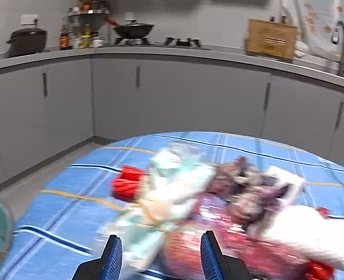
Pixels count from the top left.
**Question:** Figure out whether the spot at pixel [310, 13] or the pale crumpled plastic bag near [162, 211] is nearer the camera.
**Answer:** the pale crumpled plastic bag near [162, 211]

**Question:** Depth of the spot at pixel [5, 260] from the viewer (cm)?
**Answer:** about 18 centimeters

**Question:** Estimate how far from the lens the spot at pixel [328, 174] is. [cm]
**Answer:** about 41 centimeters

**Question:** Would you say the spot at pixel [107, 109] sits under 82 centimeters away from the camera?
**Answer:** no

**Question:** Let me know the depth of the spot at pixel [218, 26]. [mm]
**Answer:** about 1831 millimeters

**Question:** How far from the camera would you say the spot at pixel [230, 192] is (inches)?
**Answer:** about 12 inches

